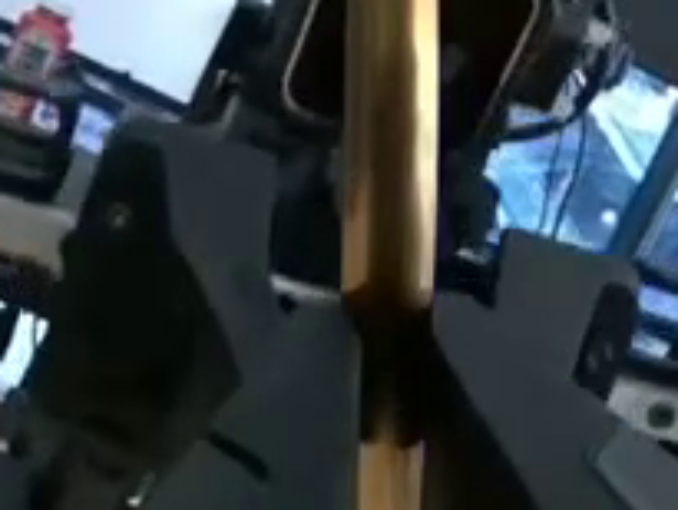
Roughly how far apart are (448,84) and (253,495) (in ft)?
0.546

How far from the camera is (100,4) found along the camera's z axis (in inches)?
120.60

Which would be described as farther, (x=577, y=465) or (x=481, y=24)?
(x=481, y=24)

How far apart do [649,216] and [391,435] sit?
3.769 meters

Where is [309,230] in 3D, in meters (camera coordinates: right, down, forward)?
(-0.006, -0.005, 0.218)

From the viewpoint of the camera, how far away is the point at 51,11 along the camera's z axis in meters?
1.278

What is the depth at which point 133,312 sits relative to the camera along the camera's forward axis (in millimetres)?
187

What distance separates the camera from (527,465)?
7.1 centimetres

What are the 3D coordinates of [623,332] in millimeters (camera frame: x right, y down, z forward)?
(56, 15, 218)

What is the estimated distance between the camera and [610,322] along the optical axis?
0.705ft

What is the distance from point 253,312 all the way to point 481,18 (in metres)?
0.086

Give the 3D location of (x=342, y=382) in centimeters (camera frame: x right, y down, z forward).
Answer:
(0.0, 1.0, 8.4)

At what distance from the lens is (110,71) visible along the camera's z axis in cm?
310.5

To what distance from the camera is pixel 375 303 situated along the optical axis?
0.323 ft

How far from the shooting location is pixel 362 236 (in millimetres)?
99

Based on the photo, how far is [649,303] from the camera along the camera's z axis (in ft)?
0.743

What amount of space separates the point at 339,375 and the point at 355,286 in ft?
0.050

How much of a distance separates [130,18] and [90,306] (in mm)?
3025
